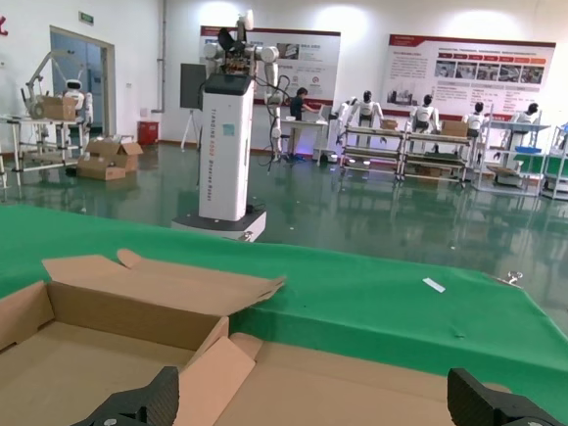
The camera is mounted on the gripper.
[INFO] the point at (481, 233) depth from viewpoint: 3.61 metres.
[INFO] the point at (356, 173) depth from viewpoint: 5.89 metres.
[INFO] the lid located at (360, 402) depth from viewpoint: 0.39 metres.
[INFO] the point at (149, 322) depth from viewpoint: 0.46 metres.
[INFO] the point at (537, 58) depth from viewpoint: 5.74 metres.
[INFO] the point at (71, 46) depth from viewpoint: 5.47 metres.
